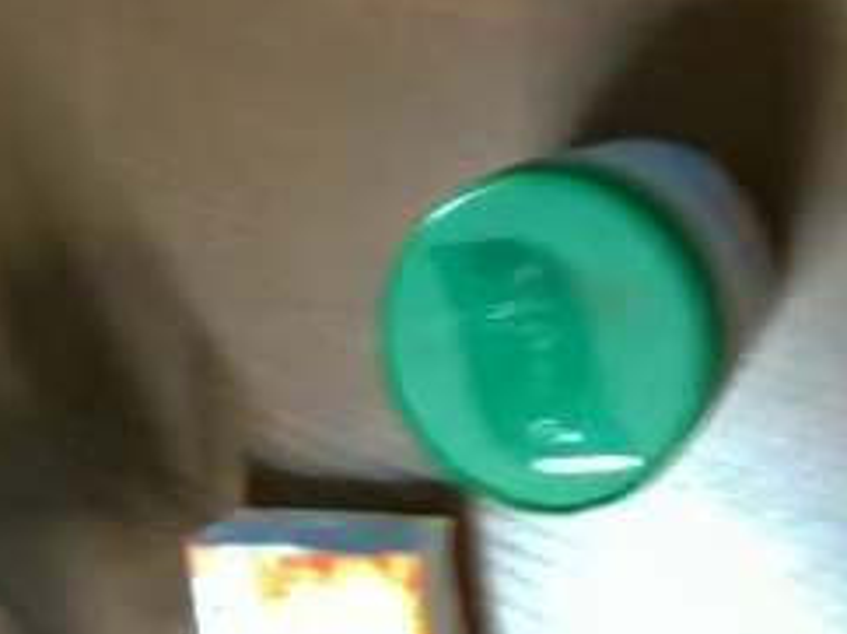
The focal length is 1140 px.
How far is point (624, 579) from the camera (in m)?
0.307
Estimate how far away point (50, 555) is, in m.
0.380
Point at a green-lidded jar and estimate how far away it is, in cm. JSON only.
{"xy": [579, 278], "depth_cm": 20.9}
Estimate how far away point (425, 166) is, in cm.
30.8
